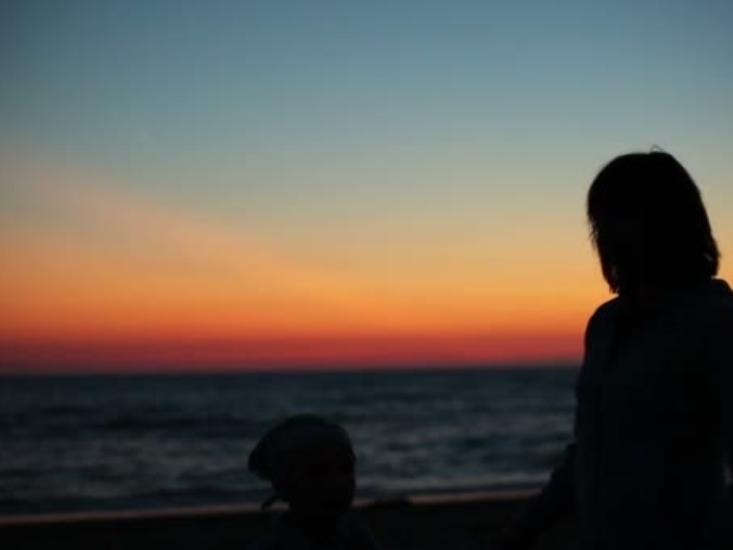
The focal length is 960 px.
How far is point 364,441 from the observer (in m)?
31.3

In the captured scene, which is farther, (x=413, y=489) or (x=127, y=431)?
(x=127, y=431)

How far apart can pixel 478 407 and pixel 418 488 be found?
3251cm

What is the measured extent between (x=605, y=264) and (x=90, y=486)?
1918cm

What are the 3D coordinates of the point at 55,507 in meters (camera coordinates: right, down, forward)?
(-4.84, 3.62, 15.14)

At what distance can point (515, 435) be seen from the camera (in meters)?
34.0

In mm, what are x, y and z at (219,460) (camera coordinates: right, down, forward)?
(-3762, 4755, 24790)

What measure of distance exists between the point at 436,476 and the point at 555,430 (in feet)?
52.0

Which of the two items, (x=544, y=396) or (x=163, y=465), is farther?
(x=544, y=396)

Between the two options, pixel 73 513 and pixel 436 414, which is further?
pixel 436 414

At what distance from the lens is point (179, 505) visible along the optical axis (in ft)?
47.0

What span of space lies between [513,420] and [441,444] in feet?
40.7

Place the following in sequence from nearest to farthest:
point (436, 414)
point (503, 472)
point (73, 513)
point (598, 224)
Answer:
point (598, 224) < point (73, 513) < point (503, 472) < point (436, 414)

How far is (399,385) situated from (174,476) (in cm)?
5726

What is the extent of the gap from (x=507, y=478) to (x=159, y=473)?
26.3ft

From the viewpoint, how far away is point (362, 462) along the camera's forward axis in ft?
79.6

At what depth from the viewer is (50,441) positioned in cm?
3102

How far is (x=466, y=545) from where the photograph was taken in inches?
92.5

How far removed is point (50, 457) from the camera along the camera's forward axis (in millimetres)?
26065

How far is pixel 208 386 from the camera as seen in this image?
78.3 m

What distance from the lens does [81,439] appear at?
103 ft

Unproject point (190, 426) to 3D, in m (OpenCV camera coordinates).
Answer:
(-6.79, 5.87, 37.44)

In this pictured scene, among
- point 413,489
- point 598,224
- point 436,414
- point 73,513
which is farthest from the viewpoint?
point 436,414
